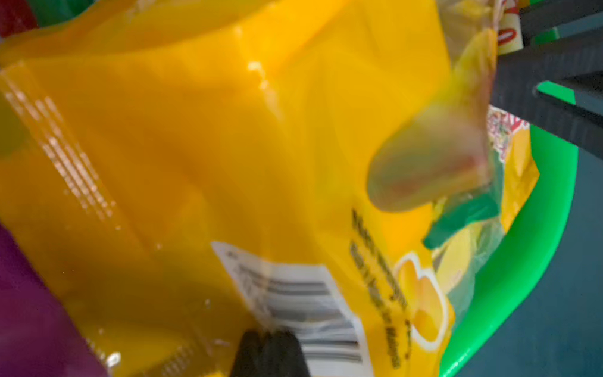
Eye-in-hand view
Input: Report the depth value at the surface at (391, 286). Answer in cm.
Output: 9.6
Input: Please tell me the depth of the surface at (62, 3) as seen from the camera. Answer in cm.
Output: 9.4
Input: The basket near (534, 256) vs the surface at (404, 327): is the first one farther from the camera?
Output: Yes.
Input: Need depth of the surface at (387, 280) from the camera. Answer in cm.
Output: 9.4
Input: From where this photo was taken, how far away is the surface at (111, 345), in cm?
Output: 9.5
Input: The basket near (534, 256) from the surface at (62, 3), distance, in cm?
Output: 19.3
